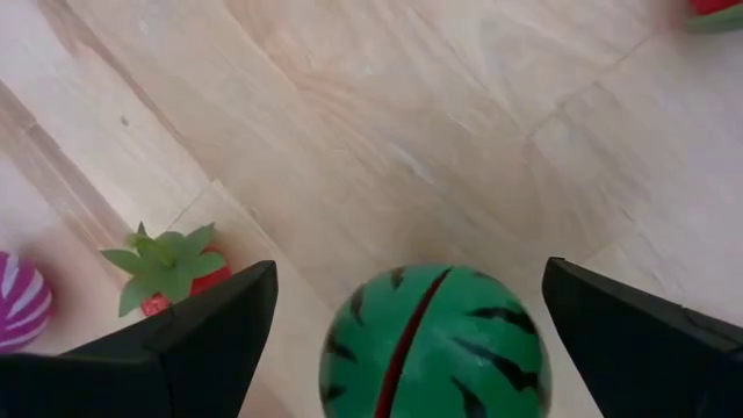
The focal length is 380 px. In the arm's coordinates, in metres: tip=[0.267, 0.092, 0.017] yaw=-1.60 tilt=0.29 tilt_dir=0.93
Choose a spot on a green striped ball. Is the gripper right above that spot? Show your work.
Green striped ball: at (435, 341)
Where the gripper would land: (409, 275)
Error right in the picture ≈ 0.010 m
Error up in the picture ≈ -0.009 m
Picture right, in the arm's axes = (cos(yaw), sin(yaw)) = (cos(-1.60), sin(-1.60)) = (-0.029, -1.000)
Picture up, in the arm's axes = (-sin(yaw), cos(yaw)) = (1.000, -0.029)
Move = error right × picture right + error up × picture up = 0.010 × (-0.029, -1.000) + (-0.009) × (1.000, -0.029) = (-0.009, -0.010) m
Goal = tip + move = (0.267, 0.092) + (-0.009, -0.010) = (0.258, 0.082) m
Length of the move = √((-0.009)² + (-0.010)²) = 0.013 m
Lined up (within 0.02 m)? 0.013 < 0.02, so yes
